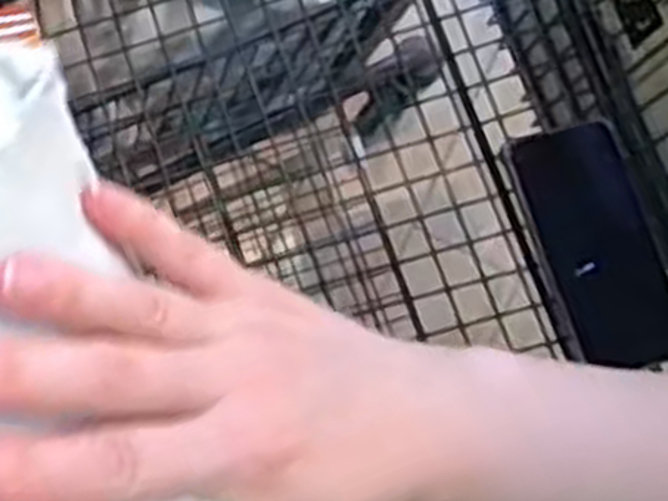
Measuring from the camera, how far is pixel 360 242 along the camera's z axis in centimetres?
130.1

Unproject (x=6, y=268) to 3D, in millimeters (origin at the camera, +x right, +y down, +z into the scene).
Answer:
(-80, 5, 275)

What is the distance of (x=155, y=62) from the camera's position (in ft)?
4.427

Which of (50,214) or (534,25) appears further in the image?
(534,25)

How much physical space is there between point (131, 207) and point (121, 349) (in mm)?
47

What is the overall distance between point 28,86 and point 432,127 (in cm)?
123.2

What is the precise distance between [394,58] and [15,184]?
1.301 metres

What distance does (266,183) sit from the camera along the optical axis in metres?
1.352

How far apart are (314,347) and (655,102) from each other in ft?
1.779

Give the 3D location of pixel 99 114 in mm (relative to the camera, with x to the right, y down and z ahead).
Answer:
(-280, -163, 1351)

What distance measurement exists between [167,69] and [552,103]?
54.5 cm

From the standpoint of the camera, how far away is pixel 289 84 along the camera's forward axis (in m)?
1.332

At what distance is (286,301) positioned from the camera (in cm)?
34.9

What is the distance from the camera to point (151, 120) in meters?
1.372

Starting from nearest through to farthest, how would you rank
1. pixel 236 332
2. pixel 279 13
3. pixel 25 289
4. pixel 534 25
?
pixel 25 289 < pixel 236 332 < pixel 534 25 < pixel 279 13

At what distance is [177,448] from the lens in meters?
0.291

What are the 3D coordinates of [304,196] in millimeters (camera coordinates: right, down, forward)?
(-36, -63, 1350)

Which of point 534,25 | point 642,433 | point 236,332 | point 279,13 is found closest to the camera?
point 236,332

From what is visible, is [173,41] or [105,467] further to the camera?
[173,41]

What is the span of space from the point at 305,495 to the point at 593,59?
23.57 inches

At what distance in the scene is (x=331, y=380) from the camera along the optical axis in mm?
337

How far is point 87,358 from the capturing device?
0.286 m

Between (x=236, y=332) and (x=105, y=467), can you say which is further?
(x=236, y=332)
